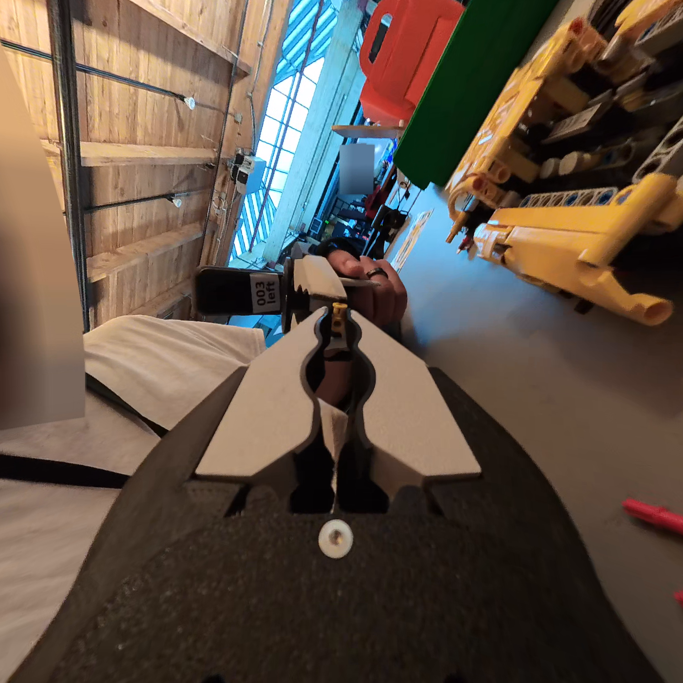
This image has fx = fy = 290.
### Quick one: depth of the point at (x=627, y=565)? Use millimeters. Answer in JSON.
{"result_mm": 81}

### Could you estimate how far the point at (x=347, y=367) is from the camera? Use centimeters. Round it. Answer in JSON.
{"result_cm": 43}

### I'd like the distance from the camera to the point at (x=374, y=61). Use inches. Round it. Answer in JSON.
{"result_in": 33}

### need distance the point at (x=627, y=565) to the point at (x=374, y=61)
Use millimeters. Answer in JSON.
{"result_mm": 1146}

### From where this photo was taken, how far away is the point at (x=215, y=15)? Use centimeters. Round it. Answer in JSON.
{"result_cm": 354}

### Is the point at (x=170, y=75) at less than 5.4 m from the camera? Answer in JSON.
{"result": true}

